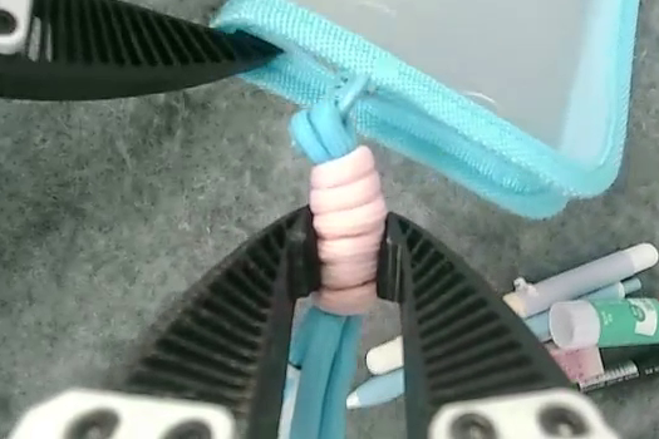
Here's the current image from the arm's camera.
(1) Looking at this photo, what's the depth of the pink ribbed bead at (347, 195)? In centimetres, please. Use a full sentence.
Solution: In this image, the depth of the pink ribbed bead at (347, 195) is roughly 12.9 centimetres.
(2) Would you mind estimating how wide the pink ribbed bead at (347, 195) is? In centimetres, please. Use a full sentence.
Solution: The physical width of the pink ribbed bead at (347, 195) comes out to 1.6 centimetres.
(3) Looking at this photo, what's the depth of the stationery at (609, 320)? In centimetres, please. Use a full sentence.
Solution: Looking through the camera, the stationery at (609, 320) is about 24.5 centimetres away.
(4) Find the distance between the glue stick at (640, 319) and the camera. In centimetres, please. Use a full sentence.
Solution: The camera sees the glue stick at (640, 319) at a depth of 24.9 centimetres.
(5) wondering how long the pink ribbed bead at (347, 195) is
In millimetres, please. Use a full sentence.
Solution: The object referred to as the pink ribbed bead at (347, 195) is roughly 36 millimetres long.
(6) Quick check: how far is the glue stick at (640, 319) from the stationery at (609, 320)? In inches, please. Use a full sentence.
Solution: The 3D distance between the glue stick at (640, 319) and the stationery at (609, 320) comes to 0.6 inches.
